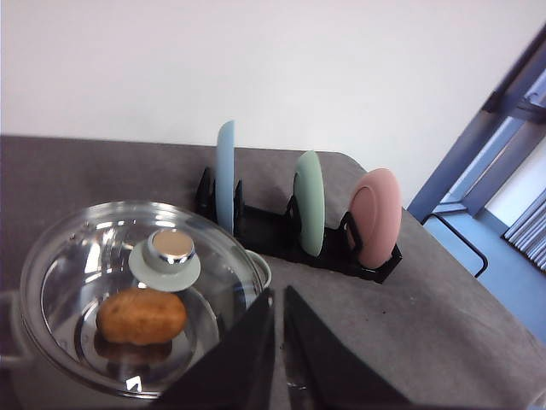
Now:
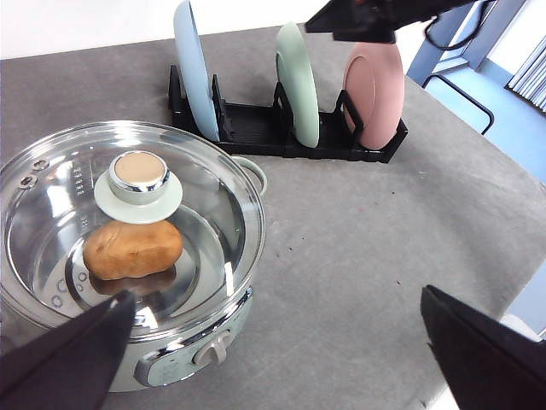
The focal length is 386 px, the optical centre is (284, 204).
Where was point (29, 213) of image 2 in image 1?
[64, 266]
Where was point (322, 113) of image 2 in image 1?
[326, 228]
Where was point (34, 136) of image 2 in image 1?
[75, 204]
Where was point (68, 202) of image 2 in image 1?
[97, 265]
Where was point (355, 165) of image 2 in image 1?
[351, 279]
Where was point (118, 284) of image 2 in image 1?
[118, 348]
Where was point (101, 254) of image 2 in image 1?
[115, 316]
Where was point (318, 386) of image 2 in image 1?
out of view
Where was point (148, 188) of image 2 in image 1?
[174, 260]
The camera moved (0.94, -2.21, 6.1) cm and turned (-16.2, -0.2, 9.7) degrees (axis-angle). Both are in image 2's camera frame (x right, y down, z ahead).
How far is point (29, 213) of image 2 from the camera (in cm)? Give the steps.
In image 1: (64, 266)
Lens distortion: small
Without the rotation = (64, 266) rotated by (16.2, 0.2, -9.7) degrees = (74, 192)
Disparity in x = 74 - 29 = 45 px
Pixels from centre = 74 - 284 = -210 px
Depth = (focal length × move right - pixels from centre × move ahead) / disparity = (386 × 0.94 - (-210) × 6.1) / 45 = (362.84 - (-1281)) / 45 = 1643.84 / 45 = 36.5 cm
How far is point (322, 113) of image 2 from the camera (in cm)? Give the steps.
In image 1: (326, 228)
Lens distortion: small
Without the rotation = (326, 228) rotated by (16.2, 0.2, -9.7) degrees = (323, 110)
Disparity in y = 110 - 113 = -3 px, too small to triangulate
Estimated depth ≈ 78.5 cm
